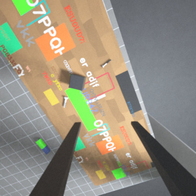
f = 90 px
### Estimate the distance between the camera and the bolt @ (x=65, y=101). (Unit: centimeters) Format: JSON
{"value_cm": 22.3}

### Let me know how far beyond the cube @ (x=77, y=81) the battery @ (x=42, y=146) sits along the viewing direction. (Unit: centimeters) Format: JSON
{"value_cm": 6.9}

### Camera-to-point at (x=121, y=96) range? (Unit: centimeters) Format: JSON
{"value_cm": 22.7}

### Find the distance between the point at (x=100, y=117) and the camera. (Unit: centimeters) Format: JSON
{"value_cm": 24.3}

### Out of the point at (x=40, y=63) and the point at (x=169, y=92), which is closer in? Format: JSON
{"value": "point at (x=40, y=63)"}

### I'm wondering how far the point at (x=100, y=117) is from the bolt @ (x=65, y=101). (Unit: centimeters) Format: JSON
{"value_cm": 10.1}

